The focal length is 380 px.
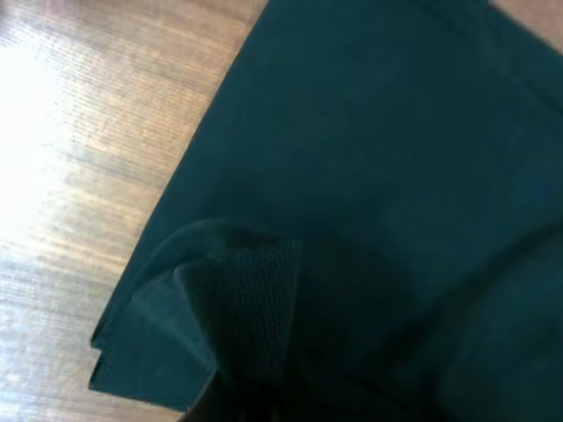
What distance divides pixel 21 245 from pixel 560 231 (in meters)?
0.309

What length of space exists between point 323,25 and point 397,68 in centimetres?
4.9

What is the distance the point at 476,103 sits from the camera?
0.759 ft

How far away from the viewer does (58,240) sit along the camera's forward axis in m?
0.171

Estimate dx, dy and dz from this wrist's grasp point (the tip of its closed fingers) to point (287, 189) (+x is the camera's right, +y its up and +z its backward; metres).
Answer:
(0.009, 0.045, -0.107)

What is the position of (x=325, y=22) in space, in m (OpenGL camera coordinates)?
(0.023, 0.099, -0.200)

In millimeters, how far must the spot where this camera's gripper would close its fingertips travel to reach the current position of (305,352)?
124

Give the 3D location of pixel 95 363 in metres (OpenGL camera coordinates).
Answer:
(-0.089, -0.074, -0.177)

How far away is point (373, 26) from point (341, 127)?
0.189 ft

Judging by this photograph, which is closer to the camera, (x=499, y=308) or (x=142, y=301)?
(x=142, y=301)

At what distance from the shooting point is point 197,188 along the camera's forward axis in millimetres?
187

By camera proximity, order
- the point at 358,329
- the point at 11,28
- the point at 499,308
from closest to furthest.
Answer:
the point at 11,28 → the point at 358,329 → the point at 499,308

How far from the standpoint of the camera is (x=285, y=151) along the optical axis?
0.200 meters

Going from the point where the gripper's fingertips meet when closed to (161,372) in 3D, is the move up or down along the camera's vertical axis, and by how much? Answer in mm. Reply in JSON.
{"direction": "down", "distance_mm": 44}

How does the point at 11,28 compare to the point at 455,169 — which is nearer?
the point at 11,28

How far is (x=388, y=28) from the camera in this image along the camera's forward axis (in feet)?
0.693

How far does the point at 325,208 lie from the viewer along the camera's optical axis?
0.208 metres

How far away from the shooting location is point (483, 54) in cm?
23.1

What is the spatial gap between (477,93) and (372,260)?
0.390 ft

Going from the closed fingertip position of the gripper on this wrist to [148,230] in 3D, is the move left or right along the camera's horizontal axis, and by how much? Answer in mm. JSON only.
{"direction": "left", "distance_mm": 59}

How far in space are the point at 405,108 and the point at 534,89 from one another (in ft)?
0.298

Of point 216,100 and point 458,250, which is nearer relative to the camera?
point 216,100

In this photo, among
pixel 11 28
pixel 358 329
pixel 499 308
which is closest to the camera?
pixel 11 28

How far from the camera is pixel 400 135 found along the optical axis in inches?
8.60

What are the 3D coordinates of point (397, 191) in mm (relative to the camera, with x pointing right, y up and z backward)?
(65, 11, -219)

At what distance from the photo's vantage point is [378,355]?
0.729ft

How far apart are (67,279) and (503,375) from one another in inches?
10.24
